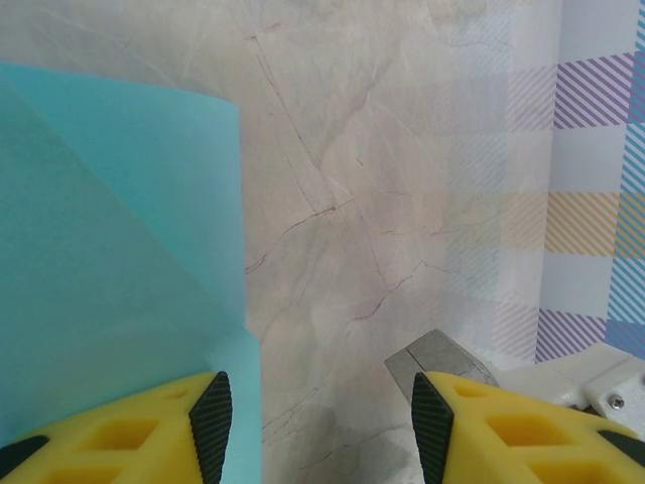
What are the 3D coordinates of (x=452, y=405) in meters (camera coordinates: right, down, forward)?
(0.024, 0.029, 0.071)

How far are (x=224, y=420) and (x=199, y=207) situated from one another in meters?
0.049

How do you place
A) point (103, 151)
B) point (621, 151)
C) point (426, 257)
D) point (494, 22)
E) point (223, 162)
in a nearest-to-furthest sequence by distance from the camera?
point (103, 151) < point (223, 162) < point (426, 257) < point (494, 22) < point (621, 151)

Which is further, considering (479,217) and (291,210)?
(479,217)

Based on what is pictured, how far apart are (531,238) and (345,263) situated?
1.233 feet

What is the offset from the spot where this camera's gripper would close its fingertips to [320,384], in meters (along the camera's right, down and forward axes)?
(0.001, 0.015, 0.047)

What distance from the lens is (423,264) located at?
204 mm

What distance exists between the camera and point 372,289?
6.42 inches

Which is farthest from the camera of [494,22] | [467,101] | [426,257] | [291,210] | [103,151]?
[494,22]

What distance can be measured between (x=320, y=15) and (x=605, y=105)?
1.818 ft

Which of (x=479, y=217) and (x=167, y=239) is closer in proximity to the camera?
(x=167, y=239)

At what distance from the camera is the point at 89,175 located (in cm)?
7.3

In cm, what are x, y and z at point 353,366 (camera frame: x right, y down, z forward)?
(1.4, 4.9, 15.6)

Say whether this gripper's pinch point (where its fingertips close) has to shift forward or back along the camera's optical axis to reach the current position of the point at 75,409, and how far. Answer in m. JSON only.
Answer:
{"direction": "back", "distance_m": 0.018}

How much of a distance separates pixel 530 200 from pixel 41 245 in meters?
0.447

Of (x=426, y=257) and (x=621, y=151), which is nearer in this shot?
(x=426, y=257)

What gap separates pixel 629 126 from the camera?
19.77 inches

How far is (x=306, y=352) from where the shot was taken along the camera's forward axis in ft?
0.433

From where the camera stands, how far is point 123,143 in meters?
0.077

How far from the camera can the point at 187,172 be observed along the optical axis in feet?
0.296

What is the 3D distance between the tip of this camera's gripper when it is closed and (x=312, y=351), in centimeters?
4.2

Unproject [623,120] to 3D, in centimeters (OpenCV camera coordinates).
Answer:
(39.5, -15.8, 50.5)

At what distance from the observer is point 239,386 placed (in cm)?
10.8

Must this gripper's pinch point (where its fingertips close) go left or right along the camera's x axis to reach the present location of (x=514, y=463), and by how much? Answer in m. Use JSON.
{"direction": "right", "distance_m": 0.027}

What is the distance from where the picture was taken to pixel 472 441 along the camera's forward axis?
0.200 ft

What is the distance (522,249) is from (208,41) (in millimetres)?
397
